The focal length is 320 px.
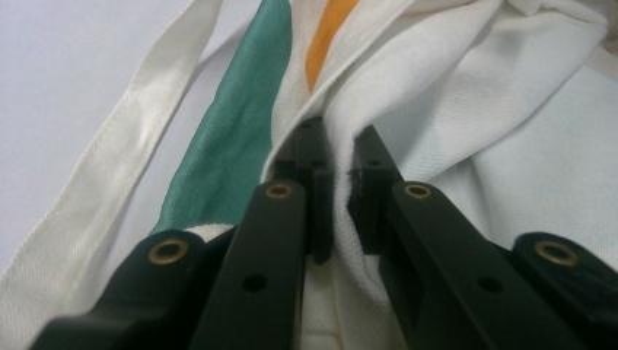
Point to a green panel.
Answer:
[226,146]

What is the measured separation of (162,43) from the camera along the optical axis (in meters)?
0.163

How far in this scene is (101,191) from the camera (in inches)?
5.54

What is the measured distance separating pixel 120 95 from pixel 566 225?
0.695 ft

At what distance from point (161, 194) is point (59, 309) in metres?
0.057

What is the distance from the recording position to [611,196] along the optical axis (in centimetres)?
12.4

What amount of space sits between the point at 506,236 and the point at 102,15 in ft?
0.785

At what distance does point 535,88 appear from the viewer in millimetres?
140

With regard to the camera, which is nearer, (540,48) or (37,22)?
(540,48)

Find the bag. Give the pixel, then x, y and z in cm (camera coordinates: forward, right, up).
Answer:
(509, 110), at (13.4, 8.6, 2.8)

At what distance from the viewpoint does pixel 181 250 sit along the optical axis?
6.5cm

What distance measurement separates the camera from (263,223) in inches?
2.71

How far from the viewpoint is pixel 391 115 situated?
115 mm

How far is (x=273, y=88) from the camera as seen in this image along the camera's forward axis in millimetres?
153

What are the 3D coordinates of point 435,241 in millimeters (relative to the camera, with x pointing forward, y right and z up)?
(63, 25, -13)

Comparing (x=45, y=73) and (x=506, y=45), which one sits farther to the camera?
(x=45, y=73)

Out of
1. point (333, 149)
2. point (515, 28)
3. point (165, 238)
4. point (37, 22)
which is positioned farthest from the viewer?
point (37, 22)

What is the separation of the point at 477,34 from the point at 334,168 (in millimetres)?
96

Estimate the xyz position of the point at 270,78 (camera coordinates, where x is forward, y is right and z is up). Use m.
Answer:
(0.154, -0.019, 0.047)
